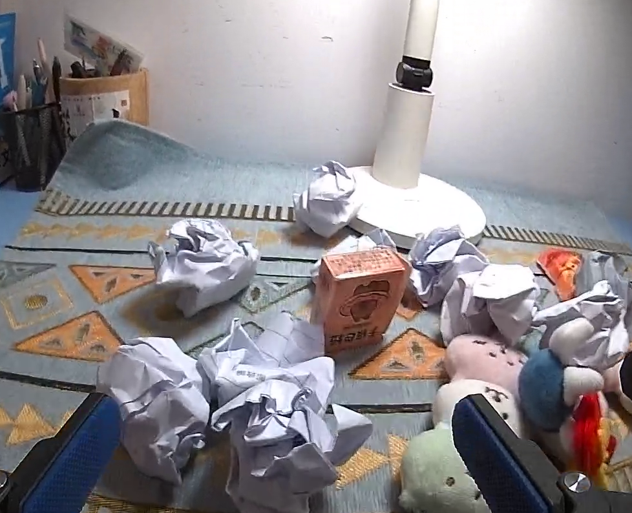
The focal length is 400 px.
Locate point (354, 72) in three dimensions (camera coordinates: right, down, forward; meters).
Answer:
(0.044, -0.200, 0.397)

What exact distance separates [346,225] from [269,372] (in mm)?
200

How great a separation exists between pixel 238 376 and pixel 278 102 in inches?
13.29

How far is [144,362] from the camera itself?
0.439ft

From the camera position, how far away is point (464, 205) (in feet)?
1.24

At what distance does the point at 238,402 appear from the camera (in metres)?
0.12

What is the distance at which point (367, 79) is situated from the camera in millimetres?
402

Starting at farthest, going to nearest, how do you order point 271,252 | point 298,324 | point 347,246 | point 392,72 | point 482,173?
point 482,173
point 392,72
point 271,252
point 347,246
point 298,324

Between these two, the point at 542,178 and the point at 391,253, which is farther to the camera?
the point at 542,178

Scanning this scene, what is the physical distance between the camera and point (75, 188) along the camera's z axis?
334 mm

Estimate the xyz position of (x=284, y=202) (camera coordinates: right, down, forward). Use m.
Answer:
(-0.029, -0.051, 0.370)

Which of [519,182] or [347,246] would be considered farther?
[519,182]

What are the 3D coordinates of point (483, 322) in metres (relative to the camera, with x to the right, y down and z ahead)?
(0.097, 0.036, 0.212)

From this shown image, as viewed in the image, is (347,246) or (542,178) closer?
(347,246)

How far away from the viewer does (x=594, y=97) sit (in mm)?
407

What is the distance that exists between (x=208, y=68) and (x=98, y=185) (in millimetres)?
169

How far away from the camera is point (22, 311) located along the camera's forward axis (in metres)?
0.21

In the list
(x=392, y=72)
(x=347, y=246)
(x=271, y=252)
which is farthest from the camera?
(x=392, y=72)

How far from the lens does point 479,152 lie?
44.8cm

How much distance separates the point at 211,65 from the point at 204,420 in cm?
37.1

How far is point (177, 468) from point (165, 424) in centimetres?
2.1

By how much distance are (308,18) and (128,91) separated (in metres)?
0.20

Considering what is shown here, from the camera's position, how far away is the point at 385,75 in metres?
0.40
